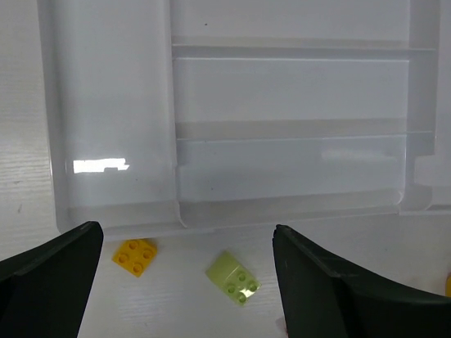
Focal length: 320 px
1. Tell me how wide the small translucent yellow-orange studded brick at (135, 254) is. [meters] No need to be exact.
0.03
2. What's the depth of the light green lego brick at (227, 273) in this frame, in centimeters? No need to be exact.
32
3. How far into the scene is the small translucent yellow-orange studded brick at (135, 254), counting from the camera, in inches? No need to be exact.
12
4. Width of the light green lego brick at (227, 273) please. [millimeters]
32
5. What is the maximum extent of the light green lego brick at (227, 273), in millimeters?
49
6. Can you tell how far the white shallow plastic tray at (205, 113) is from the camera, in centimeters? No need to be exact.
31
